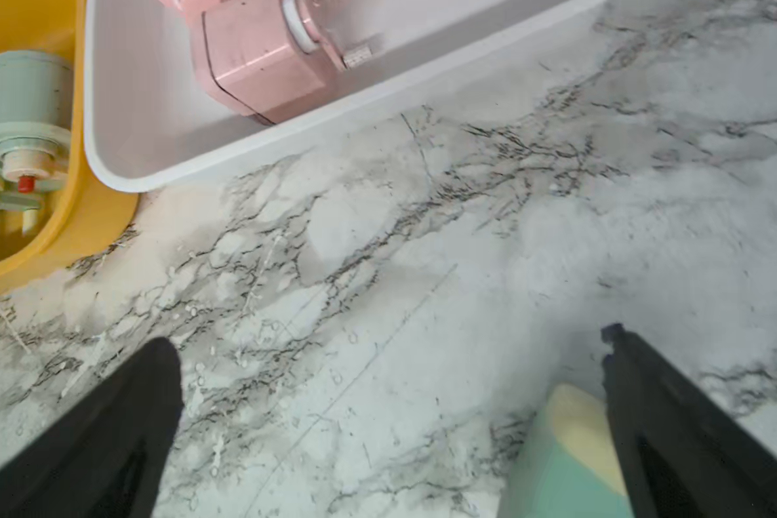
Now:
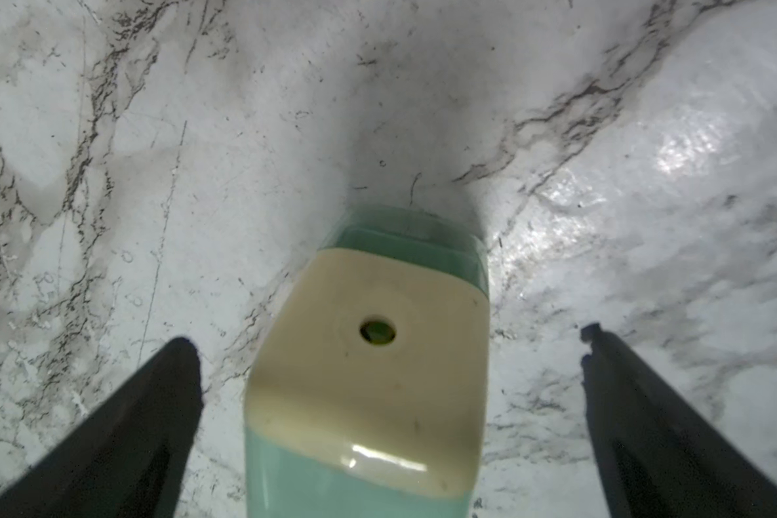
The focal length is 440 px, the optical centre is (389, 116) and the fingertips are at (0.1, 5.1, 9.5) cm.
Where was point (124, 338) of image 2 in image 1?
[305, 407]
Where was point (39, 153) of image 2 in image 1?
[335, 236]
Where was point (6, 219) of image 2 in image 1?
[275, 267]
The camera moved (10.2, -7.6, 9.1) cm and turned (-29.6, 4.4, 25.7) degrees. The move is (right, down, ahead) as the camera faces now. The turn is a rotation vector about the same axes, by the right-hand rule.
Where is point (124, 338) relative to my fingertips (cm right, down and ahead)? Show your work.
Same point in image 1: (305, 407)
Lens distortion: small
With the camera's turn undone = (305, 407) rotated by (29.6, -4.4, -25.7) degrees = (355, 165)
Parallax in x = 355 - 124 = 231 px
Pixels from centre = 355 - 389 = -34 px
Depth = (focal length * move right - pixels from centre * move ahead) / parallax = (440 * 10.2 - (-34) * 9.1) / 231 = (4488 - (-309.4)) / 231 = 4797.4 / 231 = 20.8 cm
Right of the camera ~ -12.5 cm
Down from the camera ~ 9.8 cm
Offset = (right, down, depth) - fingertips = (-12.5, 9.8, 20.8) - (0.1, 5.1, 9.5) = (-12.6, 4.7, 11.3) cm
Between the fingers? no
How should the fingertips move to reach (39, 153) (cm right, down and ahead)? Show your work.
Same point in image 1: (335, 236)
Lens distortion: small
With the camera's turn undone = (335, 236) rotated by (29.6, -4.4, -25.7) degrees = (308, 31)
Parallax in x = 308 - 39 = 269 px
Pixels from centre = 308 - 389 = -81 px
Depth = (focal length * move right - pixels from centre * move ahead) / parallax = (440 * 10.2 - (-81) * 9.1) / 269 = (4488 - (-737.1)) / 269 = 5225.1 / 269 = 19.4 cm
Right of the camera = (x - centre x) * depth / focal length = (39 - 389) * 19.4 / 440 = -15.4 cm
Down from the camera = (y - centre y) * depth / focal length = (153 - 116) * 19.4 / 440 = 1.6 cm
Offset = (right, down, depth) - fingertips = (-15.4, 1.6, 19.4) - (0.1, 5.1, 9.5) = (-15.5, -3.5, 9.9) cm
Between the fingers? no
